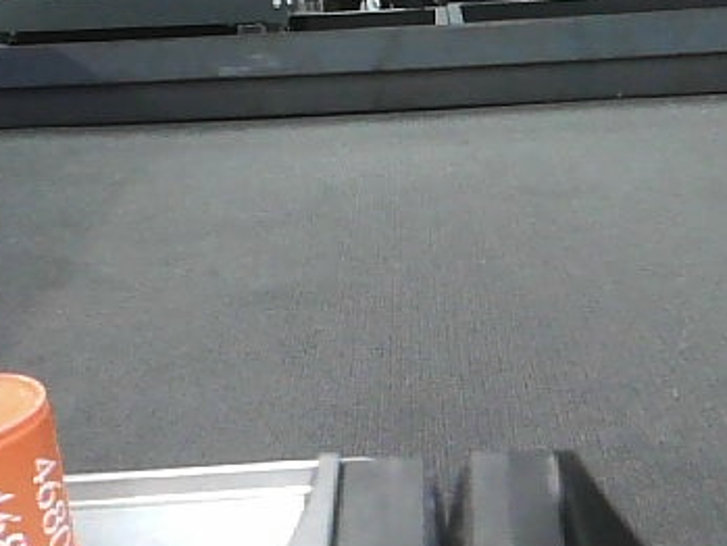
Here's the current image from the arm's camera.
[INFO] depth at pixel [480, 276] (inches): 23.6
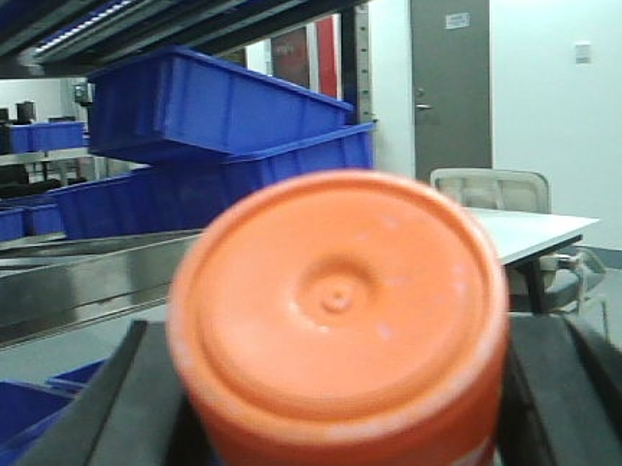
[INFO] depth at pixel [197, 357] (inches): 3.5
